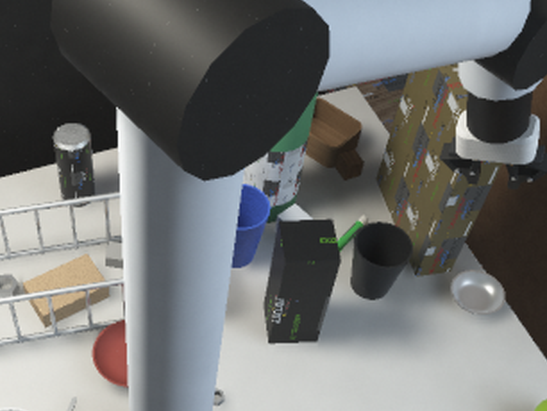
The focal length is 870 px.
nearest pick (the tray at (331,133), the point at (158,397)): the point at (158,397)
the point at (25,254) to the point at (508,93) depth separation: 45.6 cm
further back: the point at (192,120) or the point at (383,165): the point at (383,165)
